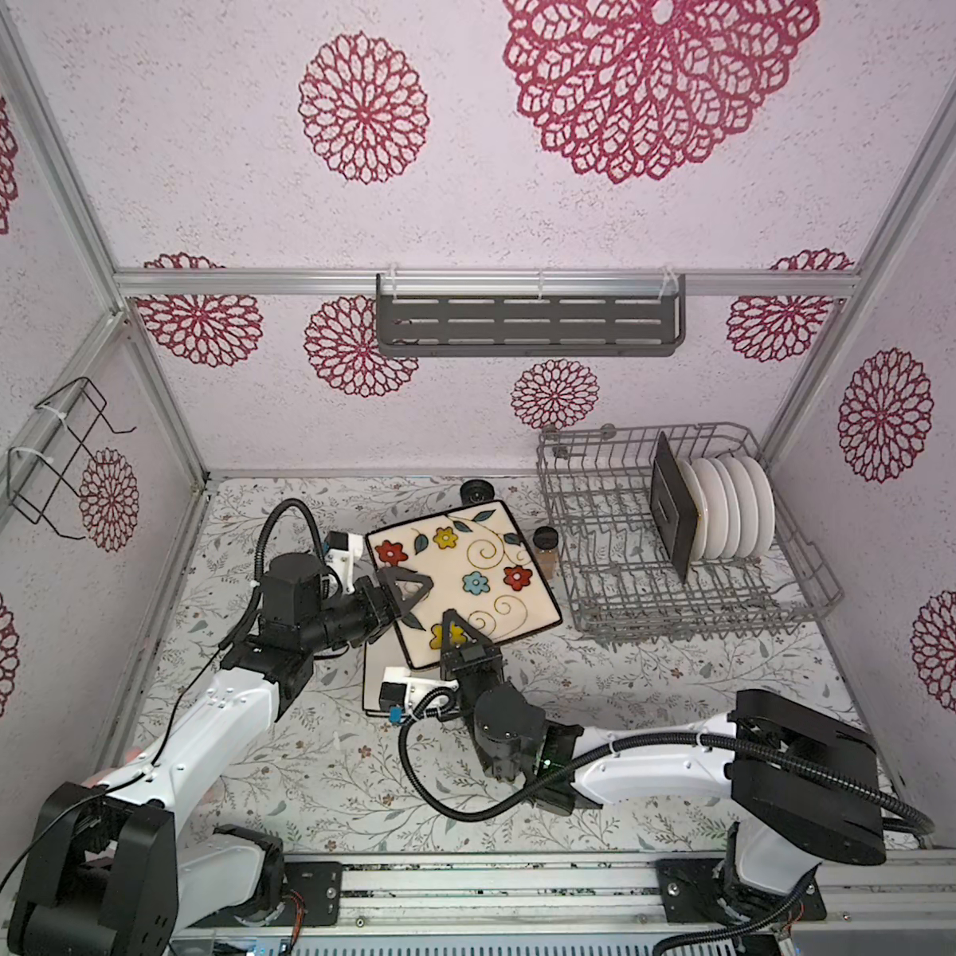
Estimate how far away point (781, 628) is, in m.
0.991
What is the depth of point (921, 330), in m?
0.848
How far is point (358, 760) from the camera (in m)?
0.865
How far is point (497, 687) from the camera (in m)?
0.605
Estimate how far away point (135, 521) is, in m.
1.050
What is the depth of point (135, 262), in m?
0.933
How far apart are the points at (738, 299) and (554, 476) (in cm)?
45.1
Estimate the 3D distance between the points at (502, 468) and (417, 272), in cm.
45.9
